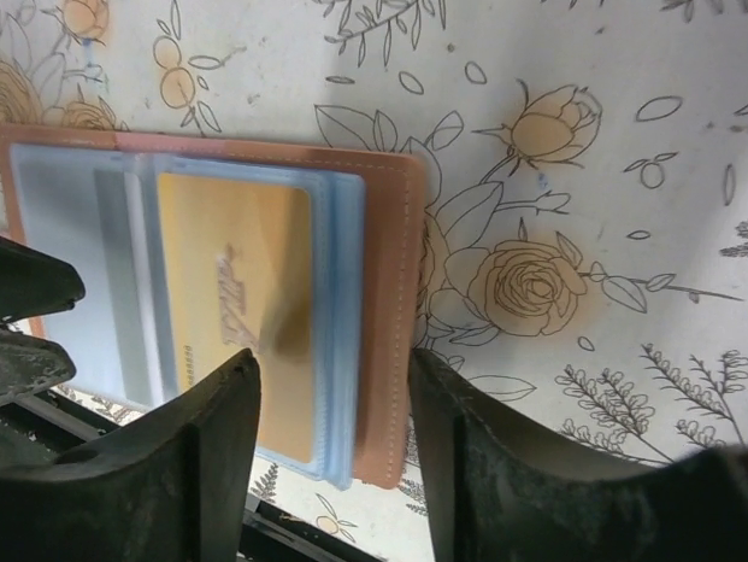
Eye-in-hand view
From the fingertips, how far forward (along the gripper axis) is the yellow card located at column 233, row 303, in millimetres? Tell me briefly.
The yellow card located at column 233, row 303: 17 mm.
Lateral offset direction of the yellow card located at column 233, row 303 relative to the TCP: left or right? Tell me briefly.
Left, that's it.
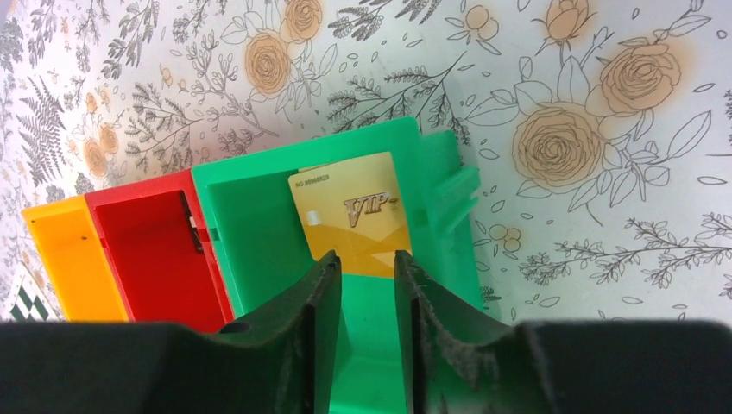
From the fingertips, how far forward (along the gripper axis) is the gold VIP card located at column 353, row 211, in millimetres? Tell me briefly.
The gold VIP card located at column 353, row 211: 49 mm.
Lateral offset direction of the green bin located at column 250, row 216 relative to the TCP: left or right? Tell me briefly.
Left, that's it.
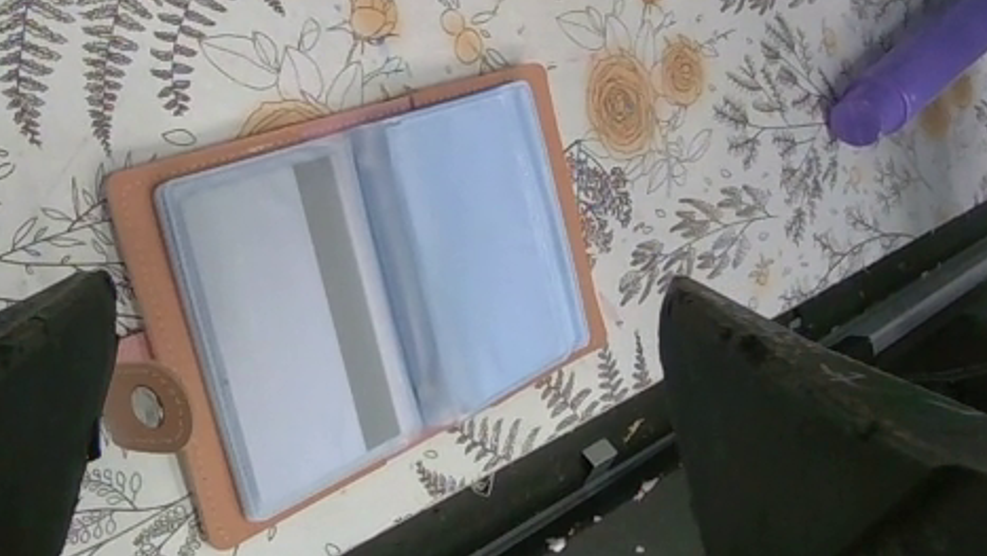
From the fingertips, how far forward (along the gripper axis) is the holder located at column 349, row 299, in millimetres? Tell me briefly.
The holder located at column 349, row 299: 62 mm.
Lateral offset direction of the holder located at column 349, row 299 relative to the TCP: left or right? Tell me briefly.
Left, that's it.
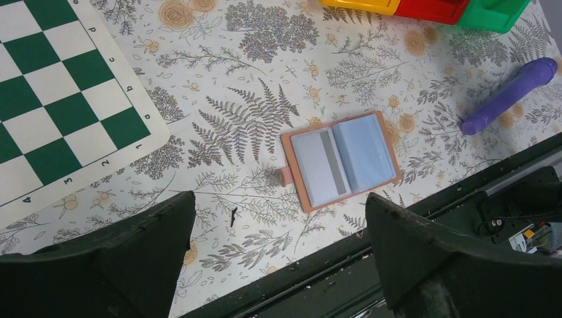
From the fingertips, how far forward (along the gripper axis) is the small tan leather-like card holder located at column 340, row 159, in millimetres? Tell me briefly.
The small tan leather-like card holder located at column 340, row 159: 165 mm.
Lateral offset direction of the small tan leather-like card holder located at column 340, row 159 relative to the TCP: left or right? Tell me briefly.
Right, that's it.
